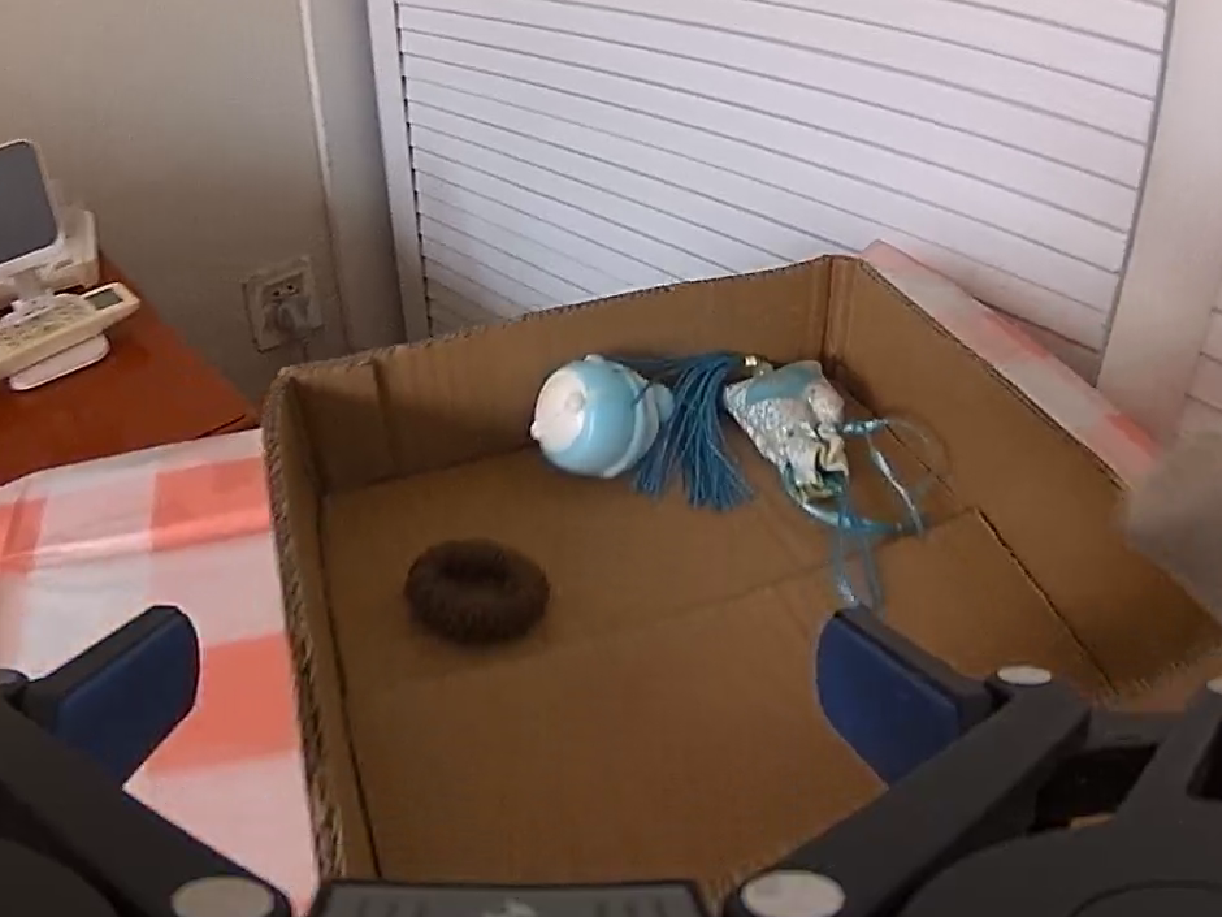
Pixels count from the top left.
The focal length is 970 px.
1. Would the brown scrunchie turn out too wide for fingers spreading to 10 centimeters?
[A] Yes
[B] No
B
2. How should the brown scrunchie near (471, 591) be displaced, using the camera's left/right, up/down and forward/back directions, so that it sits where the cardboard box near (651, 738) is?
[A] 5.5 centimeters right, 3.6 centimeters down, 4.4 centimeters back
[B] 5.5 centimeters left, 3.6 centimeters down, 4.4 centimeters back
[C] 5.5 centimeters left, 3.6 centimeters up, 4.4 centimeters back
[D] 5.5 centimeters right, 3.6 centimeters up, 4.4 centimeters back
A
